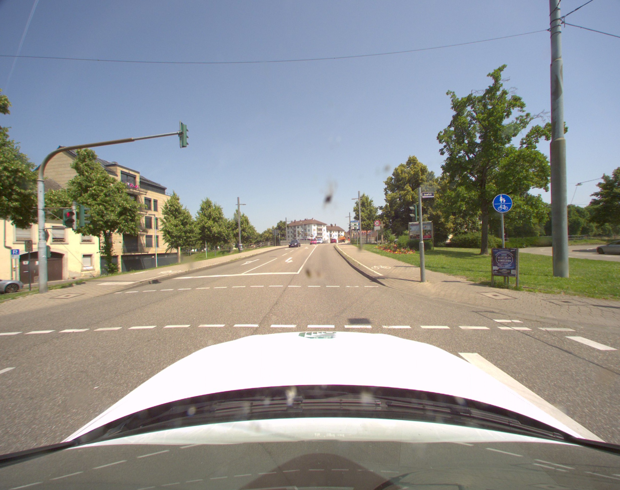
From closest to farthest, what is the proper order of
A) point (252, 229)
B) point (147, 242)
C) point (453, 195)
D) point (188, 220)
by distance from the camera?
point (453, 195), point (188, 220), point (147, 242), point (252, 229)

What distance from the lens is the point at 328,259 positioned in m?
19.8

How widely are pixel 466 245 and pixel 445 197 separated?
24.0 metres

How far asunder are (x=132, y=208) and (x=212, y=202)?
46.0 feet

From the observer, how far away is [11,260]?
18.0 meters

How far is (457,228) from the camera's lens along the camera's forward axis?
40.7m

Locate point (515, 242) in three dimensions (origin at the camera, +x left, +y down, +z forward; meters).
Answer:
(-35.00, -0.21, 40.41)

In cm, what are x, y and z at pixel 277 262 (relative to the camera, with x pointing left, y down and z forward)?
(295, 147, 1843)

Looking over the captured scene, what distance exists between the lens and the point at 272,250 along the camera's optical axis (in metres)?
36.7

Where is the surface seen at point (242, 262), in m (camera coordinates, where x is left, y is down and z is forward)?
(6.39, 1.65, 20.51)

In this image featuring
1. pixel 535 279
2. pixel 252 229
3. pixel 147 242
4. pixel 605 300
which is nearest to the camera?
pixel 605 300

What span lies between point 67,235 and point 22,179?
1607 cm

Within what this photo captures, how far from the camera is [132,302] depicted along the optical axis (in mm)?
7200

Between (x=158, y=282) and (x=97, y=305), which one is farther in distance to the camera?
(x=158, y=282)

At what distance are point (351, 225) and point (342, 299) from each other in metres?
39.3

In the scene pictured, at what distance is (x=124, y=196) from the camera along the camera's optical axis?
17.0 metres

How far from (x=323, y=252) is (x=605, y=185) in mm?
57101

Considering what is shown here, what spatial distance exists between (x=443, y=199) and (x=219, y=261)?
68.3 feet

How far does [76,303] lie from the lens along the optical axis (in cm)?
778

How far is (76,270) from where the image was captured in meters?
24.1

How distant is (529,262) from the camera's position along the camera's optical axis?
14.9m

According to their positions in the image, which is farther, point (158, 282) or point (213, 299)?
point (158, 282)

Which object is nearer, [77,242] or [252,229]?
[77,242]
